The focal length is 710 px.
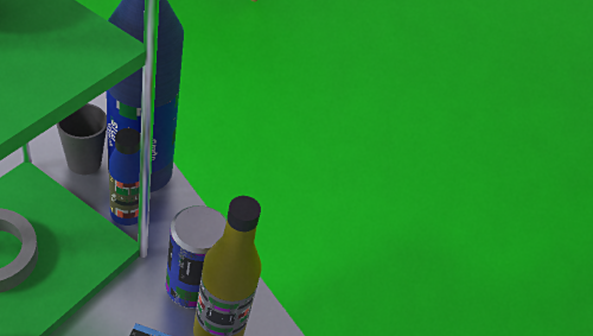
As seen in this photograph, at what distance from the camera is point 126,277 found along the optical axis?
2.766 ft

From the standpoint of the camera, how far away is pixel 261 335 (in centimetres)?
82.6

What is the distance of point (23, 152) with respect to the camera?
89.6 centimetres

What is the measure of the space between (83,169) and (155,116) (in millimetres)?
158

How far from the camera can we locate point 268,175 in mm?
2134

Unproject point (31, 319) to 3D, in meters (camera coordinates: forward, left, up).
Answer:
(0.763, 0.296, -0.169)

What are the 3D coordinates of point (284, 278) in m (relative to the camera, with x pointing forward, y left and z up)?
(1.893, 0.034, -0.297)

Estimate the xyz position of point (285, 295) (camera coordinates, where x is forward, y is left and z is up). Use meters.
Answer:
(1.858, 0.030, -0.336)

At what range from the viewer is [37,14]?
63.9 centimetres

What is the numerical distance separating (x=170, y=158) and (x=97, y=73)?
0.326 metres

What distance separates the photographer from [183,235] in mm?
752

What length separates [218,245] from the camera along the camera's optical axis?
69.2cm

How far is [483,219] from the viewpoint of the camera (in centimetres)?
218.1

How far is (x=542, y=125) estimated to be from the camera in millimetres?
2535
